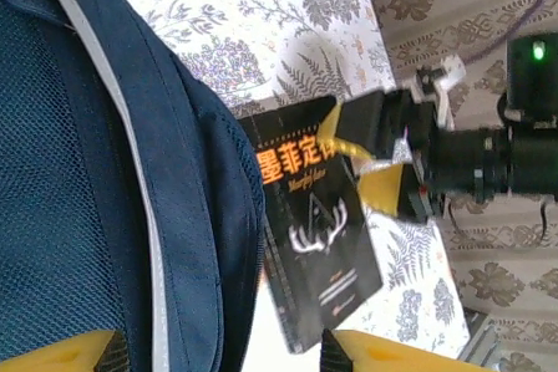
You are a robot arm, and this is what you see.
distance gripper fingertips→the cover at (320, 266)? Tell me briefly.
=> Close to 0.373 m.
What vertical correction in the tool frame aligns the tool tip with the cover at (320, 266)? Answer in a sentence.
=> It's 0.201 m down in the gripper's frame.
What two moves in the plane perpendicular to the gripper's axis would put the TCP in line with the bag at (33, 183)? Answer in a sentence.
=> Move the gripper 0.080 m to the left and 0.021 m down.
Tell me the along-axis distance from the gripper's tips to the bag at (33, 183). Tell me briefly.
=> Around 0.113 m forward.
